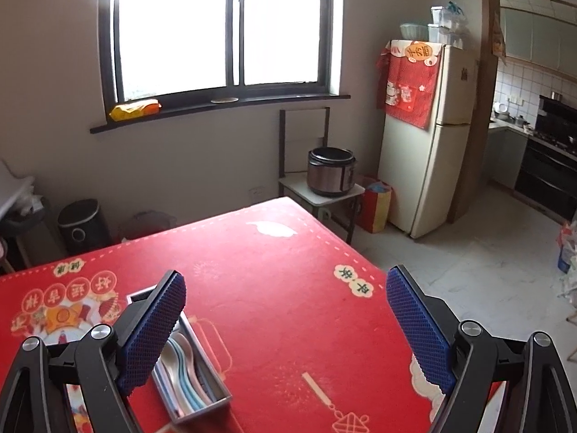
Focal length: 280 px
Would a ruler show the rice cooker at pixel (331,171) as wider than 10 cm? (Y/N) Y.
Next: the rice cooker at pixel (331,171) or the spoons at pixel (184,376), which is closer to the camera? spoons
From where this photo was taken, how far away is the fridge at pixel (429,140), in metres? 1.572
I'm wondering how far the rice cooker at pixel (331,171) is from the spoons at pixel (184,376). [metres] 1.240
